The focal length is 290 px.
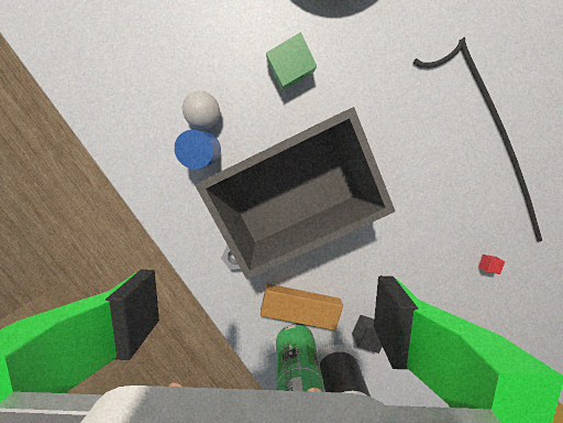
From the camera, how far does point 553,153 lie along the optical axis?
1.178ft

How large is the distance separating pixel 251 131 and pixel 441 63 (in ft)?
0.746

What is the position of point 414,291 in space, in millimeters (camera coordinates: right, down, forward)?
(180, 108, 397)

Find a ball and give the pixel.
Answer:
[200, 109]

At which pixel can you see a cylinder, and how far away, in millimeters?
(197,149), 302 millimeters

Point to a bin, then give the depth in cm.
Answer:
[297, 194], 36.0 cm

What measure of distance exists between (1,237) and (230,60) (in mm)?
1487

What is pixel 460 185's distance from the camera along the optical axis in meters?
0.365

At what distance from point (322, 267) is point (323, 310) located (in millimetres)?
54

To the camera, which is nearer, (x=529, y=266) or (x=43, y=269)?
(x=529, y=266)

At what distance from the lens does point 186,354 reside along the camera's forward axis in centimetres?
139.7

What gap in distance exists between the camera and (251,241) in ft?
1.159

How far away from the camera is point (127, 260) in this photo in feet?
4.211

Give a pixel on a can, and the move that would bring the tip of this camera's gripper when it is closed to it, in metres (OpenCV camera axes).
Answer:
(297, 360), offset (0.026, 0.129, 0.197)

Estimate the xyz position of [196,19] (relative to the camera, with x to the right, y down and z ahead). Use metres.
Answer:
(-0.092, -0.208, 0.317)

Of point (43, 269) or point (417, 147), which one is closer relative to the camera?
point (417, 147)

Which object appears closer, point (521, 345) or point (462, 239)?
point (462, 239)

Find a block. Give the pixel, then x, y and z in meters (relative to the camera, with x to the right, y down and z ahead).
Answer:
(301, 306), at (0.026, 0.122, 0.375)

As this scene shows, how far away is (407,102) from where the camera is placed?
34.2 centimetres

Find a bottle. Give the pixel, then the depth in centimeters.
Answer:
(341, 371), 36.4 centimeters

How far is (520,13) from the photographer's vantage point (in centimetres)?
32.3

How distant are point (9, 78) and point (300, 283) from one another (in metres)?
1.411

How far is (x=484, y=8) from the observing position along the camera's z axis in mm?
321
